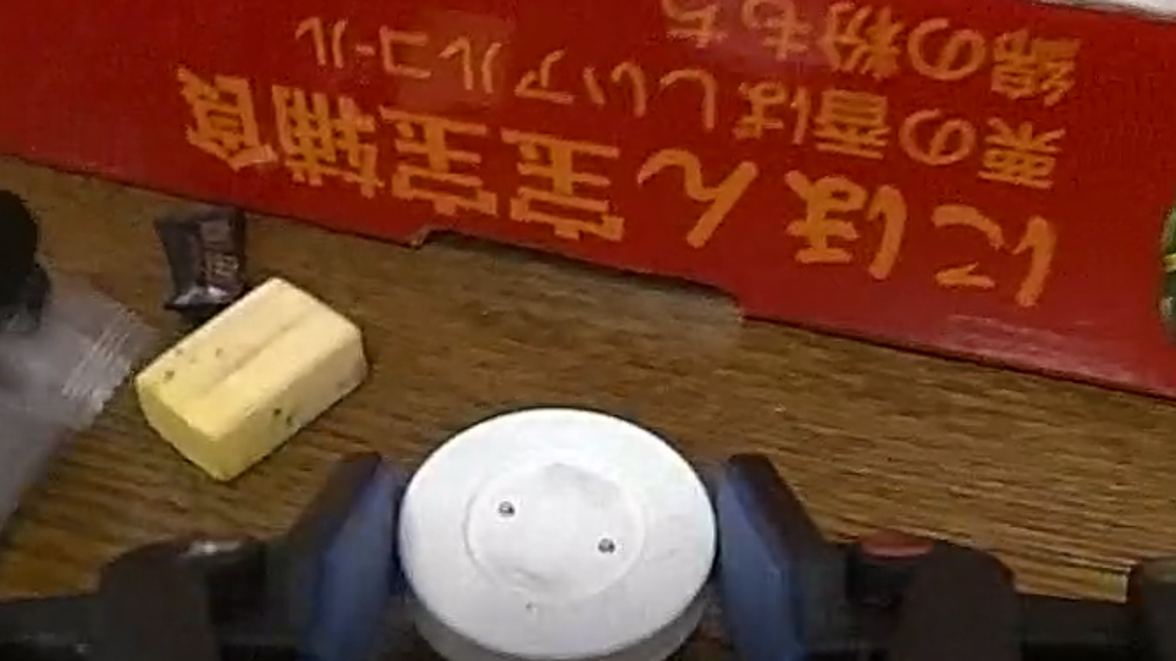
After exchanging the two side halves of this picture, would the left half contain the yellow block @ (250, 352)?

no

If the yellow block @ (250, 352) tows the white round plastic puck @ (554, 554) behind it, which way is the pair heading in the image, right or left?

left

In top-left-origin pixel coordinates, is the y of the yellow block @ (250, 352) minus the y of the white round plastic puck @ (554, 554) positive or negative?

negative

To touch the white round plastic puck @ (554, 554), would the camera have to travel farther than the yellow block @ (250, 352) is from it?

no

